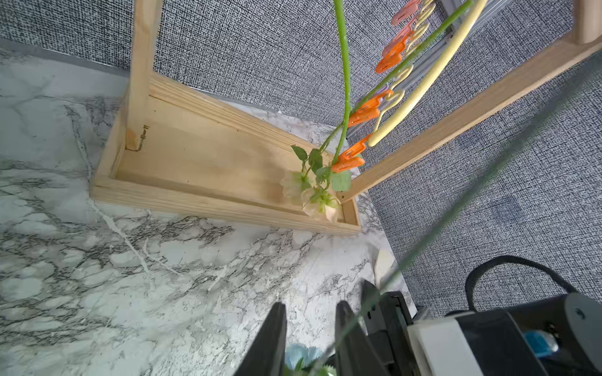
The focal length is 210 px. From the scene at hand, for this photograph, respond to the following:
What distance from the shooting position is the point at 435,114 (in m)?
0.714

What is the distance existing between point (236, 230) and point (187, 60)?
1.212 ft

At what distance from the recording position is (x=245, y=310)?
14.80 inches

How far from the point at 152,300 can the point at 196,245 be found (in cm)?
9.2

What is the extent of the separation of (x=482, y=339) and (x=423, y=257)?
76.3 cm

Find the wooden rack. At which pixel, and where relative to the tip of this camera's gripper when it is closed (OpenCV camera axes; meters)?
(208, 153), offset (-0.209, -0.127, 0.348)

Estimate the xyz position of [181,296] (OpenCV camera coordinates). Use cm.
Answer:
(-19.6, 15.3, 32.5)

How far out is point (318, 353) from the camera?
43.3 cm

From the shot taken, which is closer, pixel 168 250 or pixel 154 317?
pixel 154 317

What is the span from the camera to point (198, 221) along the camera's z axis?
385 mm

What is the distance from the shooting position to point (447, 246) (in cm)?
70.4

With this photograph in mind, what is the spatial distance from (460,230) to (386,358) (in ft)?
2.262

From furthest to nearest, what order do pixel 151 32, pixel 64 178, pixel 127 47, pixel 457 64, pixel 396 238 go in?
pixel 396 238 → pixel 457 64 → pixel 127 47 → pixel 64 178 → pixel 151 32

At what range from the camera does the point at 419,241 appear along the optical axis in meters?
0.764

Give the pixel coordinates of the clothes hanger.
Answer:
(388, 128)

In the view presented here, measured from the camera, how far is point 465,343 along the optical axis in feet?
0.305

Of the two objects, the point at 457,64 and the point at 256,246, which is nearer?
the point at 256,246

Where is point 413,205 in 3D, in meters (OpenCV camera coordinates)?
(0.389, 0.046, 0.773)

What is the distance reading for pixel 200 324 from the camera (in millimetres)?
328
